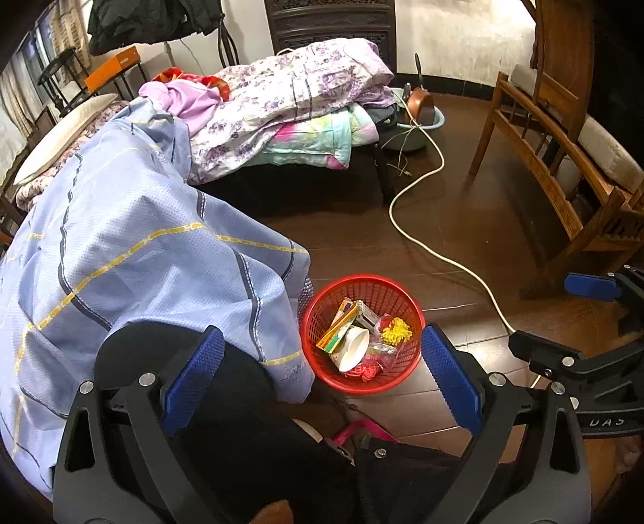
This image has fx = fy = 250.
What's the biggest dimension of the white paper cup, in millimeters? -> ~87 mm
